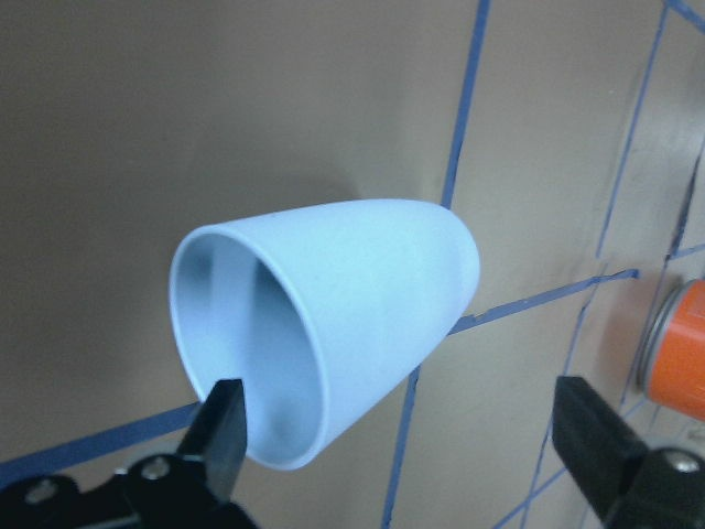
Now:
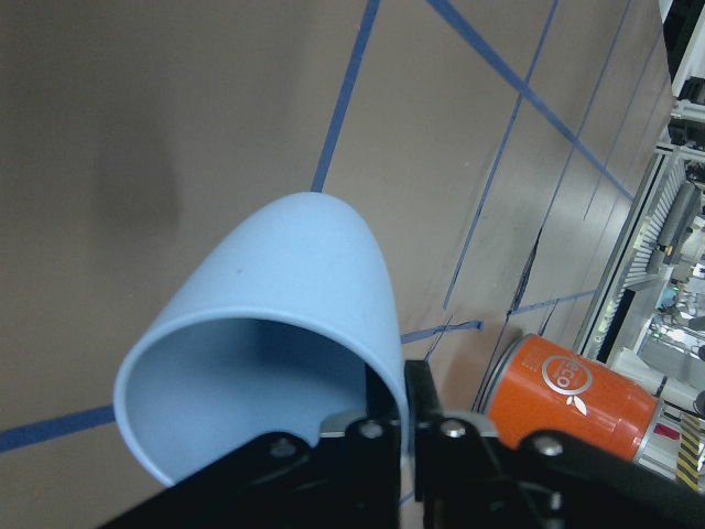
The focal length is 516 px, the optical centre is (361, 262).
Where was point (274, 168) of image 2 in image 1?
[417, 118]
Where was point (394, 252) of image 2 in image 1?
[542, 199]
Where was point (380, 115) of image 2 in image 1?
[517, 47]
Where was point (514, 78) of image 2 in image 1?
out of view
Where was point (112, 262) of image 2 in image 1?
hidden
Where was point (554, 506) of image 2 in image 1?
on the gripper
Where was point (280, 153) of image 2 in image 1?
[421, 102]
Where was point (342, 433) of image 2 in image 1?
on the gripper
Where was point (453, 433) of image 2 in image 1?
moved
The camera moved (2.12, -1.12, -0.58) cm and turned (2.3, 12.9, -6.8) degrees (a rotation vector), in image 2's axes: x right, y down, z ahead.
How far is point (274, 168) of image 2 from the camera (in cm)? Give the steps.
Match in image 1: (417, 118)
Lens distortion: small
Without the rotation = (417, 118) rotated by (-2.3, -12.9, 6.8) degrees = (316, 141)
Shift in x = 316 - 274 = 42 px
Pixels from centre = 316 - 361 = -45 px
Depth = (focal length × move right - pixels from centre × move ahead) / shift = (516 × 2.12 - (-45) × (-0.58)) / 42 = (1093.92 - 26.1) / 42 = 1067.82 / 42 = 25.4 cm
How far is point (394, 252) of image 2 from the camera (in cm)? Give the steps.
Match in image 1: (542, 199)
Lens distortion: small
Without the rotation = (542, 199) rotated by (-2.3, -12.9, 6.8) degrees = (424, 237)
Shift in x = 424 - 394 = 30 px
Pixels from centre = 424 - 361 = 63 px
Depth = (focal length × move right - pixels from centre × move ahead) / shift = (516 × 2.12 - 63 × (-0.58)) / 30 = (1093.92 - (-36.54)) / 30 = 1130.46 / 30 = 37.7 cm
